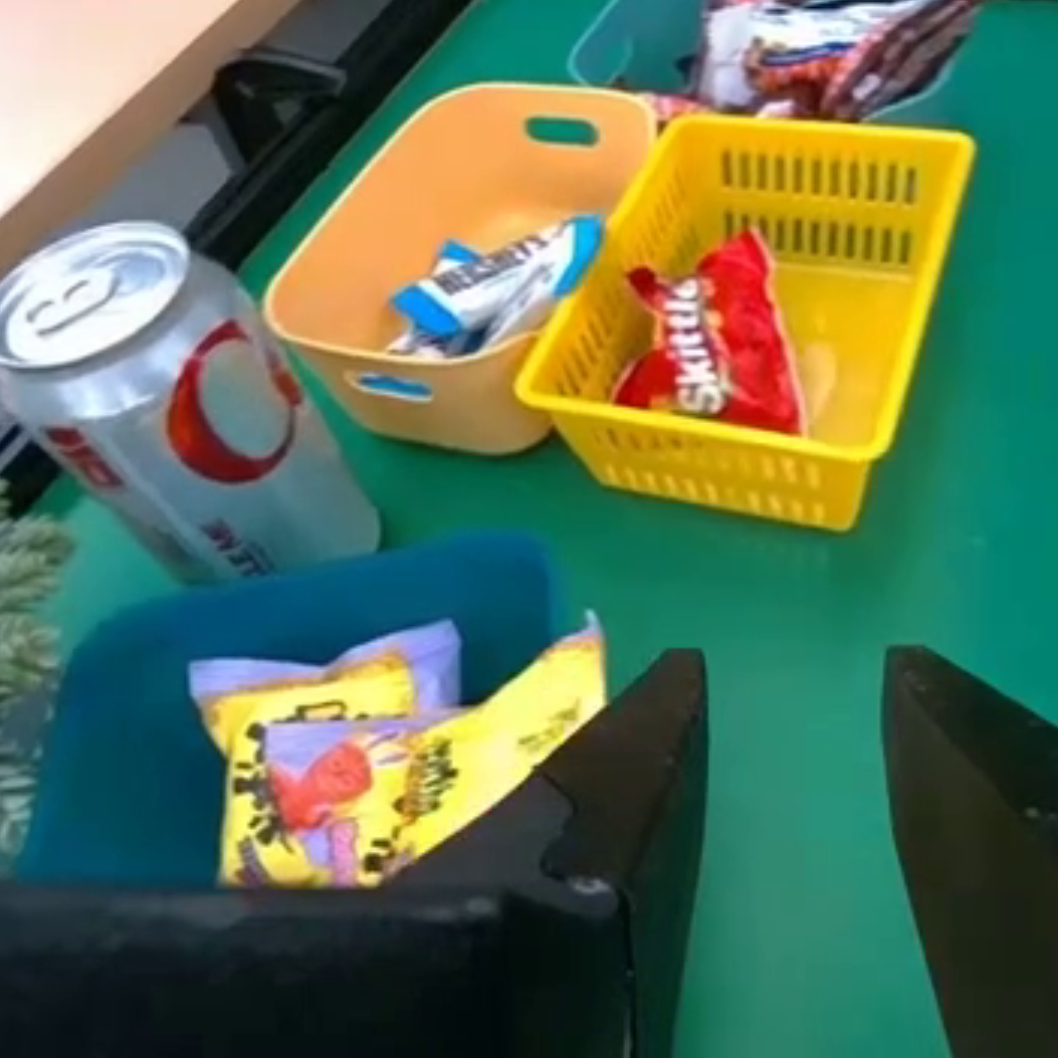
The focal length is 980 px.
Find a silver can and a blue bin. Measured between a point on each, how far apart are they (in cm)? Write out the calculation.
Silver can: at (149, 384), depth ≈ 23.7 cm
Blue bin: at (128, 818), depth ≈ 24.4 cm
Offset in the image plane ≈ 10.9 cm
Depth offset = 24.4 - 23.7 = 0.7 cm
Straight-line distance = √(offset in the image plane² + depth offset²) = √(10.9² + 0.7²) = 10.9 cm
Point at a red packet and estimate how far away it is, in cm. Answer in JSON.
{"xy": [715, 366], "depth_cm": 33.1}
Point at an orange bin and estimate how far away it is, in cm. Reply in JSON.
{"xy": [516, 155], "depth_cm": 41.3}
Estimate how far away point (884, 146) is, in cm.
34.7
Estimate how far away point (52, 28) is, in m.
0.591
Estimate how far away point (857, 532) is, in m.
0.316
